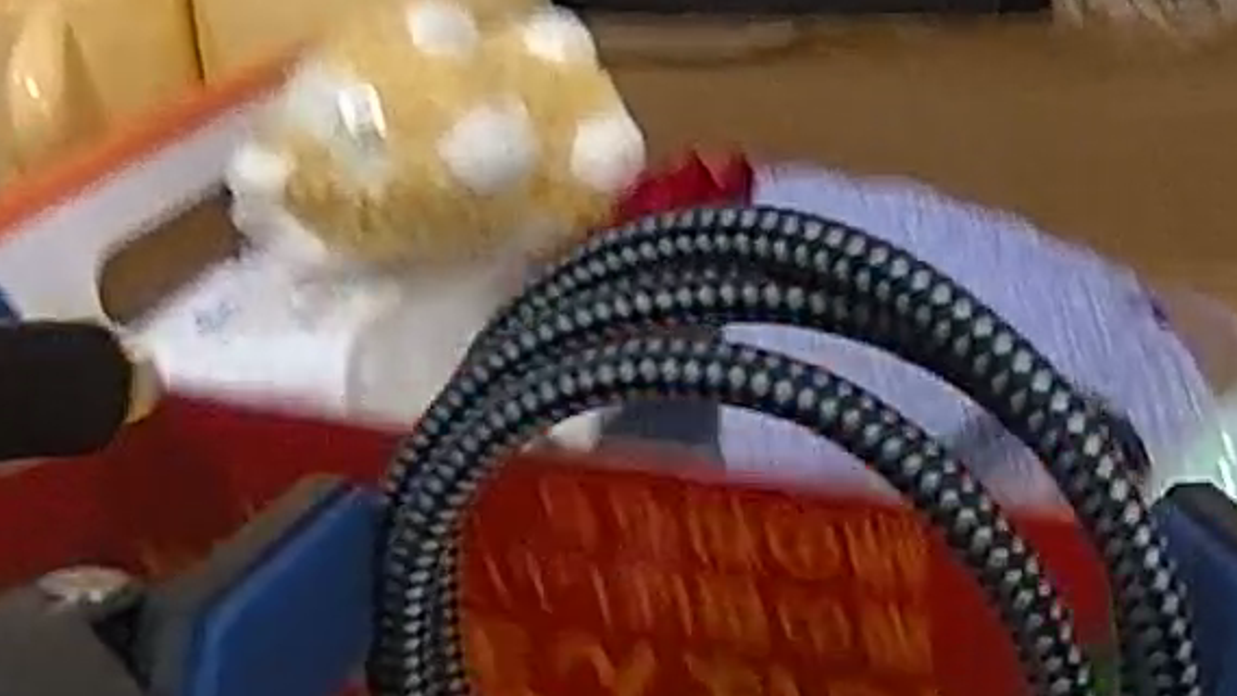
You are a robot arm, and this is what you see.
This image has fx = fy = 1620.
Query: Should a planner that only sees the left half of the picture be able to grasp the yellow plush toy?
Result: yes
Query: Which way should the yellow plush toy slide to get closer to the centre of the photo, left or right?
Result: right
